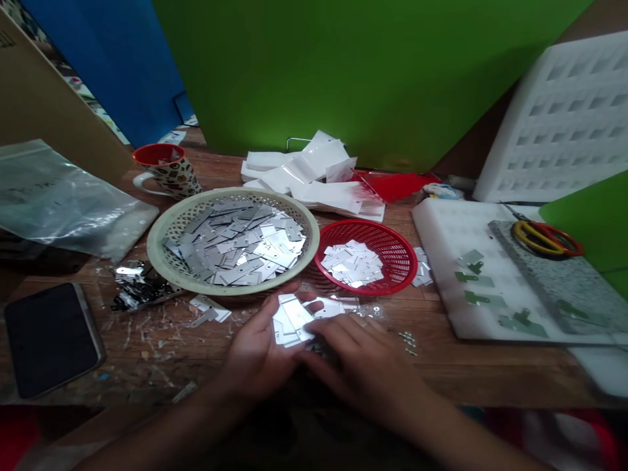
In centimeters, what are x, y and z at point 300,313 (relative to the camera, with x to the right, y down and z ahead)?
(-1.7, 13.1, 26.1)

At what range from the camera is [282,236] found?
32.9 cm

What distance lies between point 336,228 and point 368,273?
11.8 cm

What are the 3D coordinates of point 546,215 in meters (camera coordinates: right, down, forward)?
(0.489, -0.057, 0.449)

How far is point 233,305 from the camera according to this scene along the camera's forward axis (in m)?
0.315

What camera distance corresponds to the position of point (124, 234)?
33.4 cm

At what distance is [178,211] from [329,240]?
25.8cm

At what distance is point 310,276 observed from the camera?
0.359m

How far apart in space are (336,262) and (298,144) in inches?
15.40

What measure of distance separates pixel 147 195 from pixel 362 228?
454mm

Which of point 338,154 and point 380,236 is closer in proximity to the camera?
point 380,236

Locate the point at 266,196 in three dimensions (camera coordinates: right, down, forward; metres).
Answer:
(-0.083, -0.091, 0.358)

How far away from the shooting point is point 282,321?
255 mm

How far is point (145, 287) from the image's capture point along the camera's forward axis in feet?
0.934

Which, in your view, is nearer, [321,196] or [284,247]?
[284,247]

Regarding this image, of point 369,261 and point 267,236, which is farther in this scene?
point 369,261

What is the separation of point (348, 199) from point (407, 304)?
0.276 m

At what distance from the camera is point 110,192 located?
0.326 metres

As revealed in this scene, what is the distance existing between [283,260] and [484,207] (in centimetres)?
46.4

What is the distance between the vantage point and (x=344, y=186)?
456 mm

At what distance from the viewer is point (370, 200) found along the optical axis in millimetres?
441
